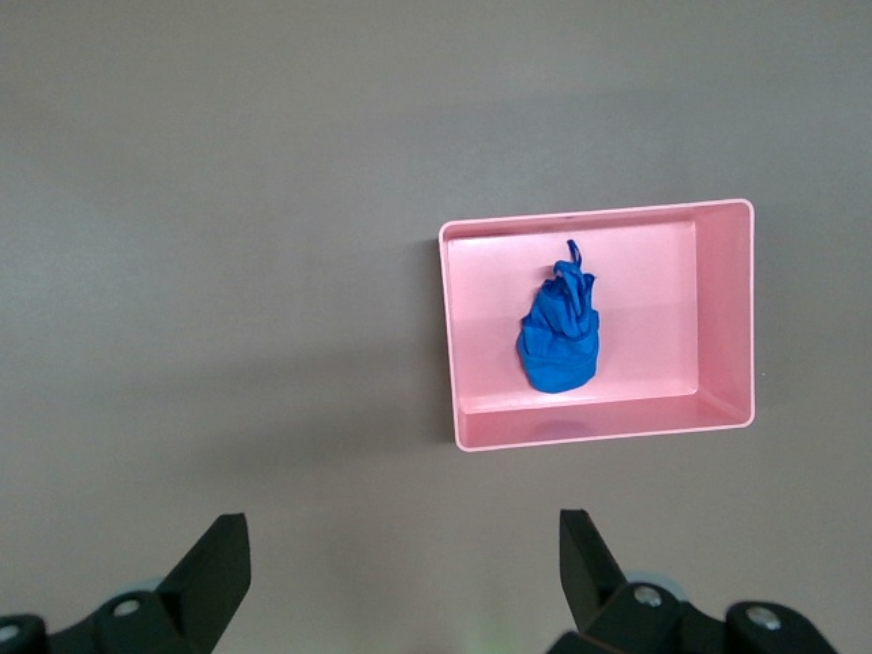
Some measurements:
Operator: Along its longest axis, how long is the blue wad?
[1] 7.4 cm
[2] 3.5 cm
[3] 15.5 cm
Robot: 3
Operator: The blue wad: how wide?
[1] 8.4 cm
[2] 19.3 cm
[3] 12.8 cm
Robot: 1
Operator: How far into the scene is the blue wad, counting from the camera?
[1] 18.1 cm
[2] 40.9 cm
[3] 61.4 cm
[4] 27.2 cm
Robot: 3
